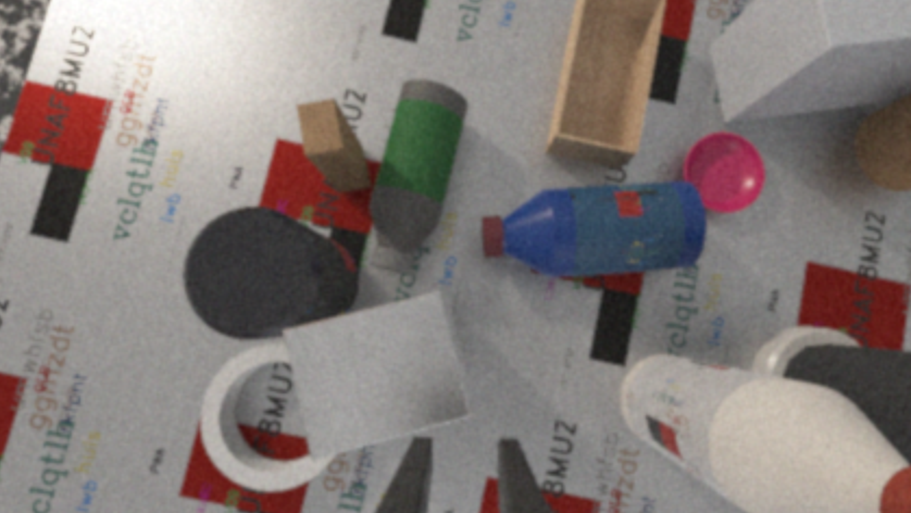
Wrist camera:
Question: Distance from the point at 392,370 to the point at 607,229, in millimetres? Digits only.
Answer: 180

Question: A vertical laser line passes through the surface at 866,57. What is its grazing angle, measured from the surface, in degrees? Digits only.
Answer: 0

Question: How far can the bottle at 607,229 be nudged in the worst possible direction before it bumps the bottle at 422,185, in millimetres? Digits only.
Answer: 30

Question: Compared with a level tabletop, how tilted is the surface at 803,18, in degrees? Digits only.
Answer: 90

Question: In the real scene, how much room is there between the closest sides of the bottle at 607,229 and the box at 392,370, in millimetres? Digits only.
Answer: 40

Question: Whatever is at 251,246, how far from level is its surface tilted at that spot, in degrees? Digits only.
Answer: 0

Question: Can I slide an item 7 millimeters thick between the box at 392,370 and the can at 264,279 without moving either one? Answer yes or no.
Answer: yes

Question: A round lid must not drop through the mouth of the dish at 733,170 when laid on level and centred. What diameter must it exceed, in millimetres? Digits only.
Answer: 62

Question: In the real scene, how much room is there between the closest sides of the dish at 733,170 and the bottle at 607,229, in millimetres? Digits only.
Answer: 16

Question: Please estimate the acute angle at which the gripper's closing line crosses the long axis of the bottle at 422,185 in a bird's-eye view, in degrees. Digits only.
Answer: 78

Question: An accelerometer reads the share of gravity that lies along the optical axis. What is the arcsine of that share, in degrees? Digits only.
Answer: 83

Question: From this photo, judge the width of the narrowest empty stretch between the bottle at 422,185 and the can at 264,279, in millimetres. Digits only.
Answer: 14

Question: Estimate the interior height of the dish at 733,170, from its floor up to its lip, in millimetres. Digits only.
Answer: 12

